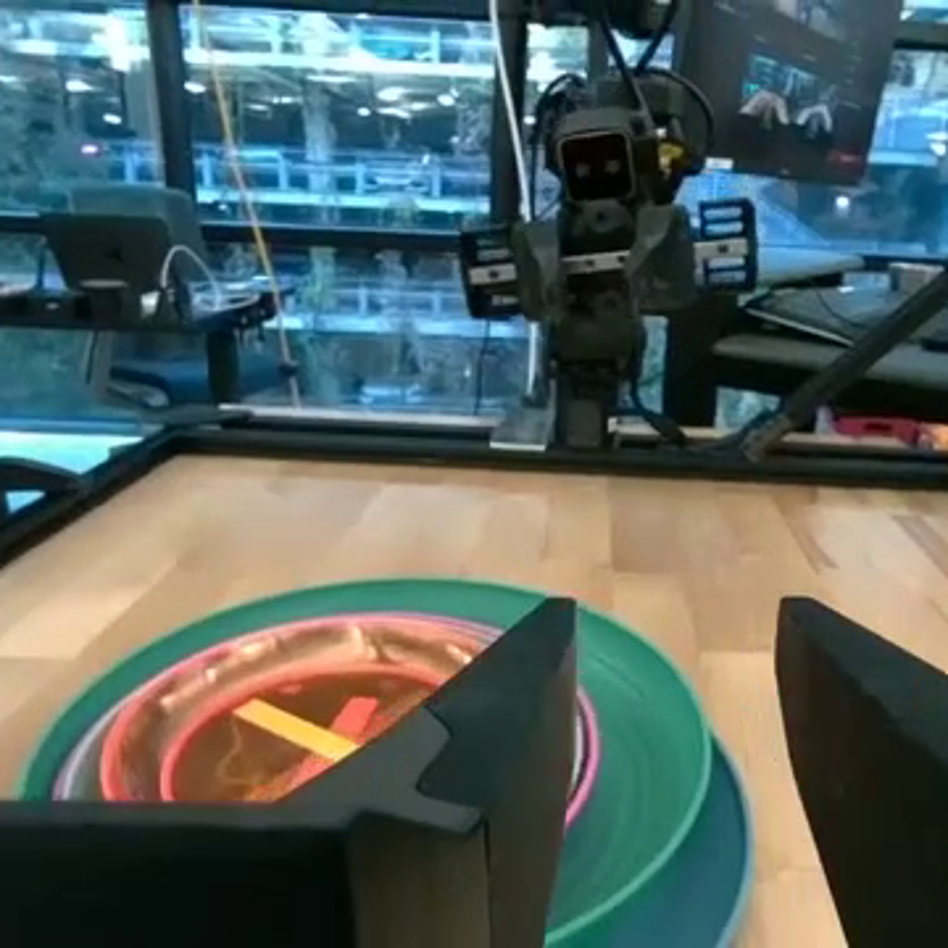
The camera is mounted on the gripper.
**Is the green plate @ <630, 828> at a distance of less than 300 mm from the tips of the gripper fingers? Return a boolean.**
true

